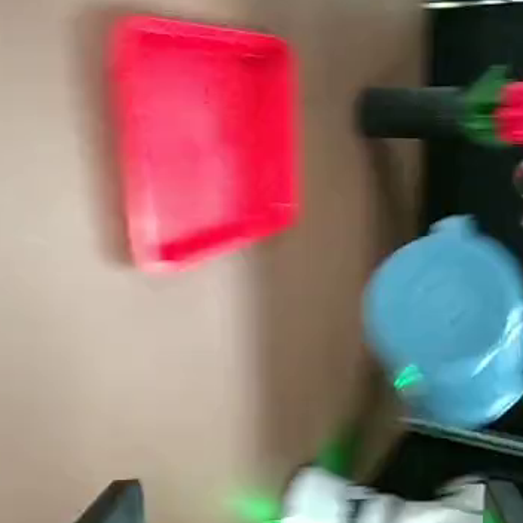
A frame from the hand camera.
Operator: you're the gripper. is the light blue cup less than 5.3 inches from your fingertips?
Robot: no
